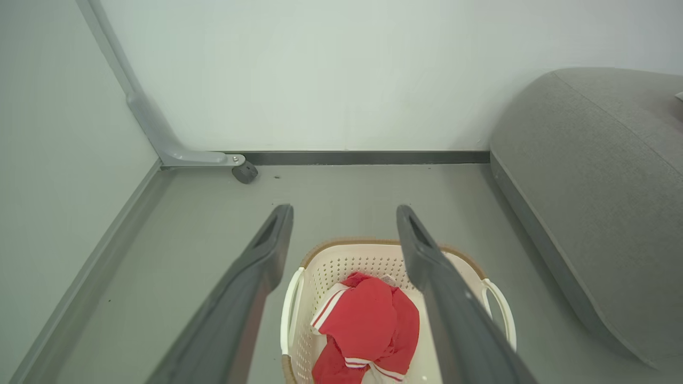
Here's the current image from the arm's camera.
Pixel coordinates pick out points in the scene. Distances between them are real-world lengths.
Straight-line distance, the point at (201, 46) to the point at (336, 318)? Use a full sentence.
The point at (201, 46) and the point at (336, 318) are 59.3 centimeters apart.
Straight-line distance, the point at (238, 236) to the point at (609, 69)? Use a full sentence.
The point at (238, 236) and the point at (609, 69) are 89.3 centimeters apart.
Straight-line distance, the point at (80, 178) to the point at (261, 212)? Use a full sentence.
The point at (80, 178) and the point at (261, 212) are 34.1 centimeters apart.
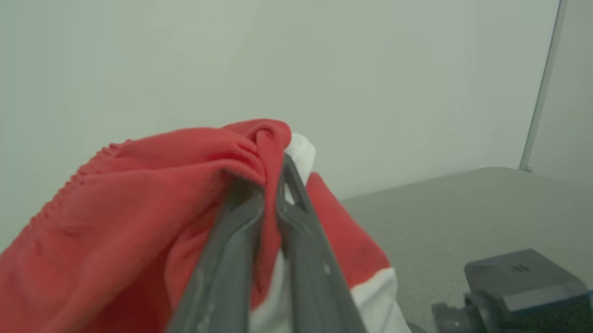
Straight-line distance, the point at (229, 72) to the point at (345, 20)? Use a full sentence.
The point at (229, 72) and the point at (345, 20) are 30.3 centimeters apart.
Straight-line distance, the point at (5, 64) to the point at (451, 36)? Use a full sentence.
The point at (5, 64) and the point at (451, 36) are 102.7 centimeters apart.
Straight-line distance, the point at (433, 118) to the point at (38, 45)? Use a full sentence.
The point at (433, 118) and the point at (38, 45) are 96.7 centimeters apart.
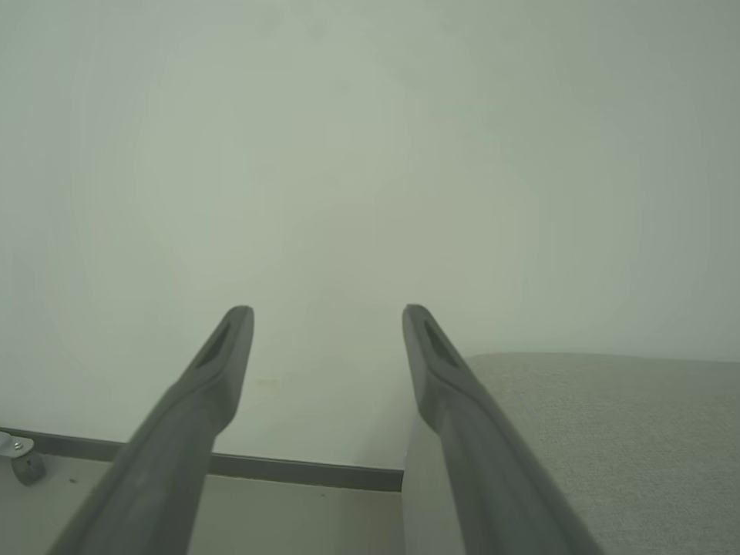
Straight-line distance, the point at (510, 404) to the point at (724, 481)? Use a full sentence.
The point at (510, 404) and the point at (724, 481) are 16.0 centimeters apart.
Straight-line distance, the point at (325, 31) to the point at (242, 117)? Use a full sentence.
The point at (325, 31) and the point at (242, 117) are 13.5 centimeters apart.
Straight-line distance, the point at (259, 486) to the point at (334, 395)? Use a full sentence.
The point at (259, 486) and the point at (334, 395) are 23.8 centimeters apart.
